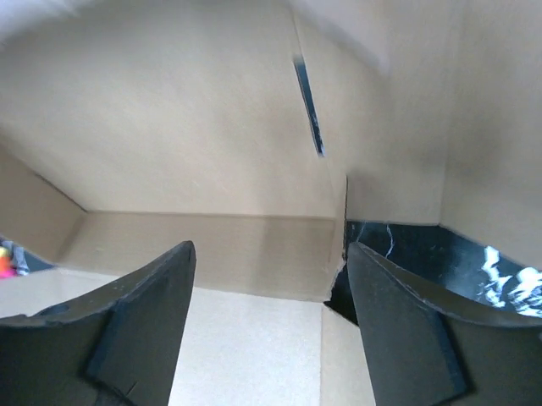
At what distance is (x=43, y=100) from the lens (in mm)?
202

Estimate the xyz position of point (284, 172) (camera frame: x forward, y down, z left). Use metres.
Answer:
(0.209, -0.022, -0.006)

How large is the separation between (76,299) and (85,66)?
5.58 inches

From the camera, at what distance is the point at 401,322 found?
0.088 meters

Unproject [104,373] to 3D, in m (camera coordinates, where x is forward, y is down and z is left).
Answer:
(0.071, 0.036, 0.037)

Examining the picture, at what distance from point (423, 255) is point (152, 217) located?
220mm

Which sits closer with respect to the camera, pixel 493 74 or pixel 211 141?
pixel 493 74

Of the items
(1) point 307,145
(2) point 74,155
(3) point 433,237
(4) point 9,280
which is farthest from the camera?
(4) point 9,280

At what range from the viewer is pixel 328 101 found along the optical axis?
159mm

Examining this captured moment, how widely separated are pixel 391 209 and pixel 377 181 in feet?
0.091

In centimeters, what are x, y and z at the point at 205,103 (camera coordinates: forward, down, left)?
(17.7, -5.5, 3.7)

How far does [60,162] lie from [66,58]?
0.358 feet

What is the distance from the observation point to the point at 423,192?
19.5cm

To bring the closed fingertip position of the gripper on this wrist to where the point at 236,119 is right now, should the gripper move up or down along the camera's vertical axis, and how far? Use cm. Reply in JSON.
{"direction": "up", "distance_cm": 6.7}

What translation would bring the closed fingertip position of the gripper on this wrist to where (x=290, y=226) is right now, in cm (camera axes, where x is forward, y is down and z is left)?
(9.7, -0.5, -1.3)

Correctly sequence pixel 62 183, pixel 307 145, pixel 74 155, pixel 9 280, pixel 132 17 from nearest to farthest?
pixel 132 17
pixel 307 145
pixel 74 155
pixel 62 183
pixel 9 280

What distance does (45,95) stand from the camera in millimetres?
198

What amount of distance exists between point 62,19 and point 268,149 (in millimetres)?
119

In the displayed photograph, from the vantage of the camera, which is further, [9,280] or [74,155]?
[9,280]

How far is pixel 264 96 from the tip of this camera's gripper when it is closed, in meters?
0.076

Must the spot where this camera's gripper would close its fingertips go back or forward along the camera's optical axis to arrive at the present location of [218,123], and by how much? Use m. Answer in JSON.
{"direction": "forward", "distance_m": 0.038}

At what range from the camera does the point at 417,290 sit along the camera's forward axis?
0.293ft

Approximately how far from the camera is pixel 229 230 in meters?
0.265

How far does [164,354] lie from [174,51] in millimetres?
132

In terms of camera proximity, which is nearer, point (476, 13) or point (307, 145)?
point (476, 13)

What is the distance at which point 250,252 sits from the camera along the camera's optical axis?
257 millimetres

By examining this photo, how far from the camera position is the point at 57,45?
0.549 feet
